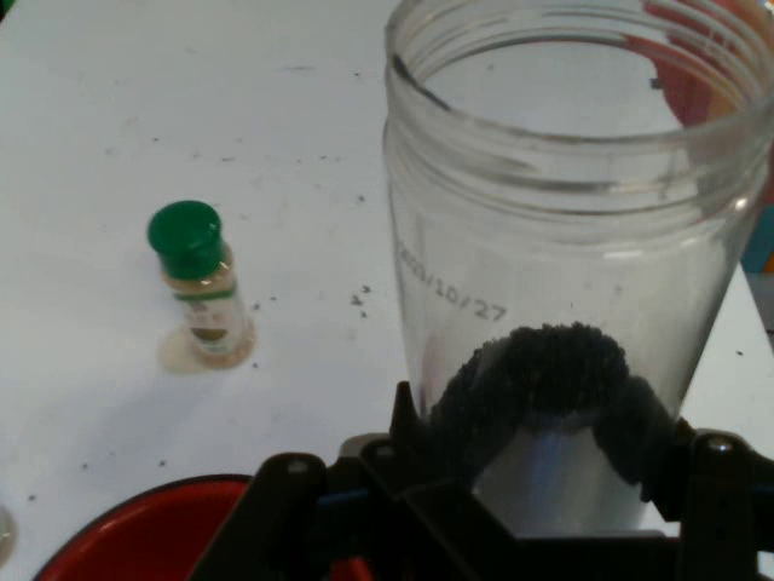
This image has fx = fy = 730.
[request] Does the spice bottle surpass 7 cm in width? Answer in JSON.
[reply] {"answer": false}
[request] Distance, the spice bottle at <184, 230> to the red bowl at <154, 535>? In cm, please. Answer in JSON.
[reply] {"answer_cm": 14.1}
